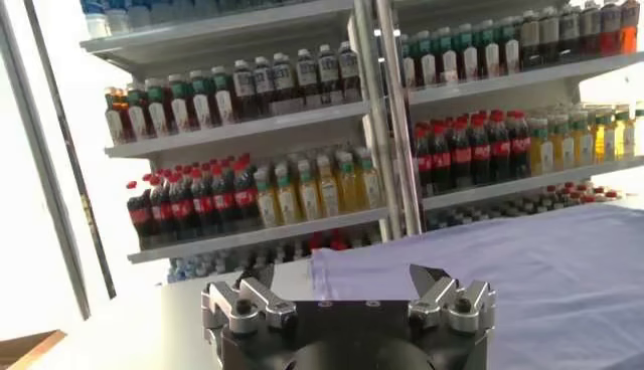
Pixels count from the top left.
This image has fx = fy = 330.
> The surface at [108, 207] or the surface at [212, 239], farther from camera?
surface at [108, 207]
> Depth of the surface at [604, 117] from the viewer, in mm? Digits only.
1140
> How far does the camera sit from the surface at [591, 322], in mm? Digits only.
325
